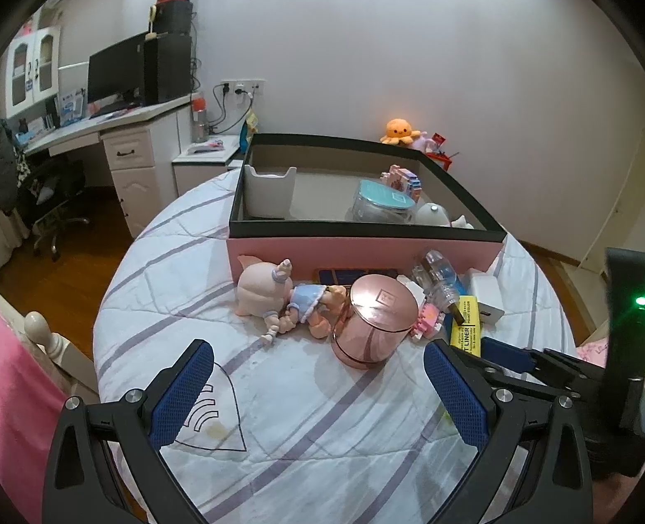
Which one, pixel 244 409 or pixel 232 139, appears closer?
pixel 244 409

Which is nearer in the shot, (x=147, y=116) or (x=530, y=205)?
(x=147, y=116)

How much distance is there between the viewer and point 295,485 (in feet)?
0.329

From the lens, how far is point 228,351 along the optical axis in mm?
157

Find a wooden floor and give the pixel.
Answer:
(61, 260)

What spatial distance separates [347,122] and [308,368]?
1.403m

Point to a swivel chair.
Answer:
(53, 193)

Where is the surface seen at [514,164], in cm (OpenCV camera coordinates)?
(134.5, -68.7, 131.0)

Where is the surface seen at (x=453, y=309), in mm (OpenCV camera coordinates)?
(105, 38, 184)

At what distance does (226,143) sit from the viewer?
118.5 cm

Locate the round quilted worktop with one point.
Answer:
[305,412]

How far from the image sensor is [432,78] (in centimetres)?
104.3

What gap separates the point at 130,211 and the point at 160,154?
1.204ft

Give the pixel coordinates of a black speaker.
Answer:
[167, 67]

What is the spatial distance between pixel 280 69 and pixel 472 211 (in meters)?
1.297

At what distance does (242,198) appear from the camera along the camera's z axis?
0.768ft

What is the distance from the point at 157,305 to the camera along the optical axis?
17.1cm

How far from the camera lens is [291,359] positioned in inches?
6.36

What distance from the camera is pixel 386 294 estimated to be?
0.504 ft

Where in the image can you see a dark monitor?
[114,79]

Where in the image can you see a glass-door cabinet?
[30,73]

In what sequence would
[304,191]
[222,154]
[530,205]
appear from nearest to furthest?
[304,191]
[222,154]
[530,205]

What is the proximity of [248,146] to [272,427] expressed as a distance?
299 mm
